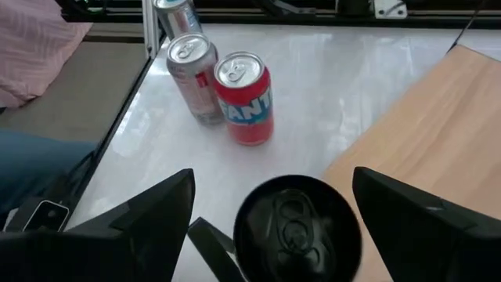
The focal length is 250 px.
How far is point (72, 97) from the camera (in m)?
1.577
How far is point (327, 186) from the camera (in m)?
0.120
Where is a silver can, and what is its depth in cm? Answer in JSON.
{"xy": [193, 78], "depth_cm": 30.1}
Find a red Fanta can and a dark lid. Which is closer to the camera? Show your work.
Red Fanta can: pixel (246, 97), depth: about 26.7 cm
Dark lid: pixel (297, 228), depth: about 11.2 cm
Compare the depths: 11.2 < 26.7
Closer to the camera: dark lid
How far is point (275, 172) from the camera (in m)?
0.336
